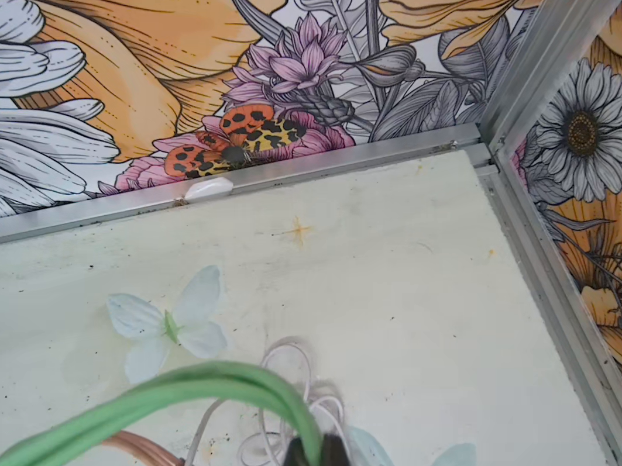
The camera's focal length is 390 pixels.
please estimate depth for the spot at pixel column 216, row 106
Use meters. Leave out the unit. 0.367
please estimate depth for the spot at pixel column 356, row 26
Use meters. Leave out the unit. 0.328
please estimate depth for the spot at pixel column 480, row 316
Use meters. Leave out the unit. 0.360
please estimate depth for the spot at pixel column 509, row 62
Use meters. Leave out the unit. 0.407
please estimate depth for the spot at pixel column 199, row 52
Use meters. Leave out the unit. 0.315
